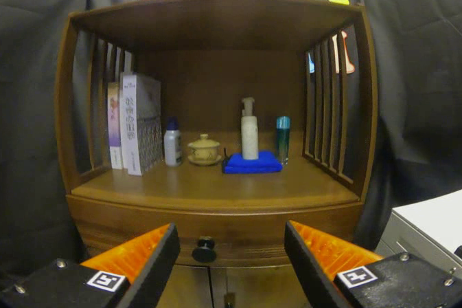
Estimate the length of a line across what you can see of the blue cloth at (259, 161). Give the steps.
True span ≈ 11.9 cm
Edges: (227, 162), (278, 161)
Apparent span = sqrt((278 - 227)^2 + (162 - 161)^2) = 51 px
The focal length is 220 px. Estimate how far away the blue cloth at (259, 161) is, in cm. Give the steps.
Distance from the camera = focal length * true span / apparent span = 220 * 11.9 / 51 = 51.3 cm
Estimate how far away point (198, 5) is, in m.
0.32
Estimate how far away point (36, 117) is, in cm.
69.4
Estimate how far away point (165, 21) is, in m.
0.39
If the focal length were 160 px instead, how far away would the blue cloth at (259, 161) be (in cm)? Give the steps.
Distance from the camera = focal length * true span / apparent span = 160 * 11.9 / 51 = 37.3 cm
